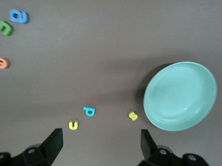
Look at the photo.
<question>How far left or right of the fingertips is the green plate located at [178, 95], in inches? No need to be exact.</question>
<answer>right by 8</answer>
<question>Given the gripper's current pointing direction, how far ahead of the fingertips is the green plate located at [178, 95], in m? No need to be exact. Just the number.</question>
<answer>0.20</answer>
